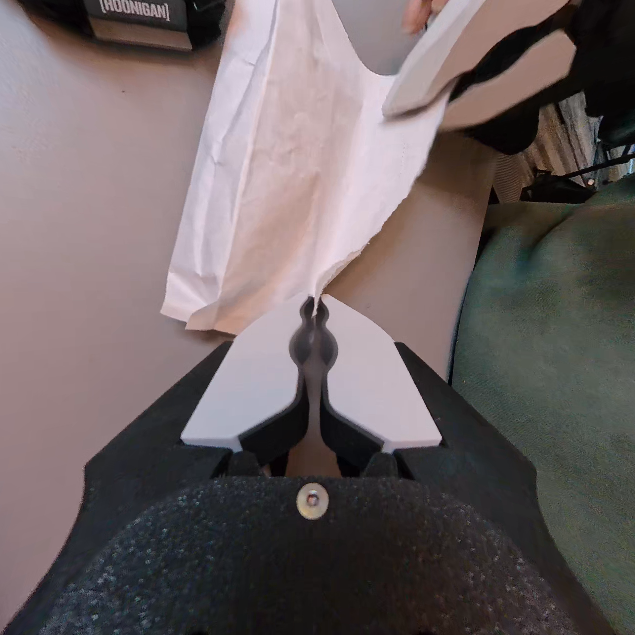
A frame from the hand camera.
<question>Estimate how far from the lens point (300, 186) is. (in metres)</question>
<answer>Roughly 0.128 metres.</answer>
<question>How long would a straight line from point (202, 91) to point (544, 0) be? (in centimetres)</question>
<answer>Estimated: 14.7 centimetres.</answer>
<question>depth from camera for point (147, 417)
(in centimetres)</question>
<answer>The camera is 6.7 centimetres from point (147, 417).</answer>
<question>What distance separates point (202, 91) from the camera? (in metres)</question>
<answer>Approximately 0.113 metres.</answer>
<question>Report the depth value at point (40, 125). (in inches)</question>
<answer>Estimated at 3.4 inches.</answer>
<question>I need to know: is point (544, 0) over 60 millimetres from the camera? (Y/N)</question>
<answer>Y</answer>
